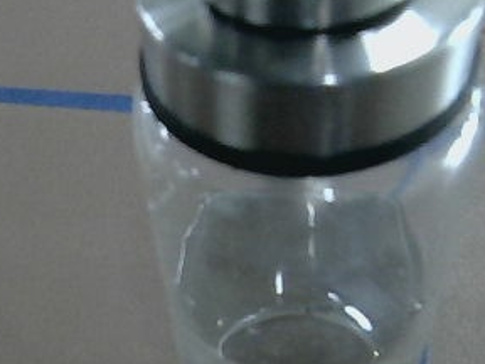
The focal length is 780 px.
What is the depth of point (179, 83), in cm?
11.3
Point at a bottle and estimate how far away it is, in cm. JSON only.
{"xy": [310, 101], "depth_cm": 10.6}
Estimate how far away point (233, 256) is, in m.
0.14
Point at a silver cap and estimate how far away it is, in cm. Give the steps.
Location: (310, 10)
Endpoints: (143, 27), (480, 27)
Apparent span = 480 - 143 = 337 px
Real span ≈ 4.7 cm
Distance = focal length · real span / apparent span = 780 · 4.7 / 337 = 10.9 cm
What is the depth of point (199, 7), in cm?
11.1
